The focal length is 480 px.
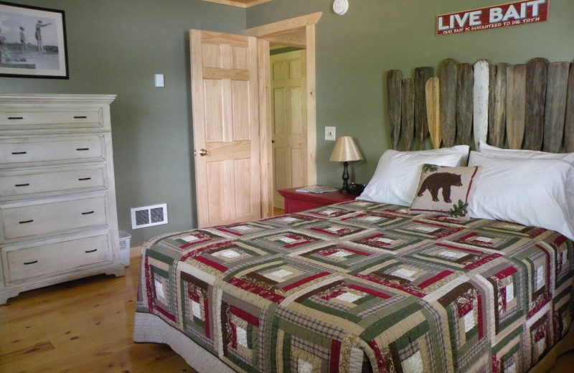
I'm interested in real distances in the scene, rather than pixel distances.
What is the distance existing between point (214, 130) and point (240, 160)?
1.38ft

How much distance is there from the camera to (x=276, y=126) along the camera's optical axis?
6.07 meters

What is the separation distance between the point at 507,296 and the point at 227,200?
3.16 metres

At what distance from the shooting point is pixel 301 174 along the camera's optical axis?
5.82m

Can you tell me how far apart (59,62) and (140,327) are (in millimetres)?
2364

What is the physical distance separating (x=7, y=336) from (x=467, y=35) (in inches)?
133

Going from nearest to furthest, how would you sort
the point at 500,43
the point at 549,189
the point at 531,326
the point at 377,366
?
1. the point at 377,366
2. the point at 531,326
3. the point at 549,189
4. the point at 500,43

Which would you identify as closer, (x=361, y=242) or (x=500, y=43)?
(x=361, y=242)

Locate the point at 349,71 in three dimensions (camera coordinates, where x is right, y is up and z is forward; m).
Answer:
(0.52, 0.94, 3.96)

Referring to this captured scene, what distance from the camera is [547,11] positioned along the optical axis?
9.24ft

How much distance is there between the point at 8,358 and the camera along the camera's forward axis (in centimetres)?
248

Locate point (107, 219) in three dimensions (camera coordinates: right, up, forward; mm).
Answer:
(-1326, -241, 3561)

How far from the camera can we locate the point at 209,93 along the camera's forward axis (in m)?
4.43

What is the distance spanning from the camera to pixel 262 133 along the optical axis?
16.1 feet

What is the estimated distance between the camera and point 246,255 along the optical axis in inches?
82.7

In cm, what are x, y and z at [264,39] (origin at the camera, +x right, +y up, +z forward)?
(-23, 147, 482)

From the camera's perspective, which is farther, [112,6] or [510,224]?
[112,6]

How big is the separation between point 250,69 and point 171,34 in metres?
0.79

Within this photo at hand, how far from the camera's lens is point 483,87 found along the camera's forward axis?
122 inches

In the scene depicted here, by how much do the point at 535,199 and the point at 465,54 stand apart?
1.20 meters

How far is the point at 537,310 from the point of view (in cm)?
212

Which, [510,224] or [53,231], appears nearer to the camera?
[510,224]

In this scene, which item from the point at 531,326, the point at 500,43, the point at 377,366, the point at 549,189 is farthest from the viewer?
the point at 500,43
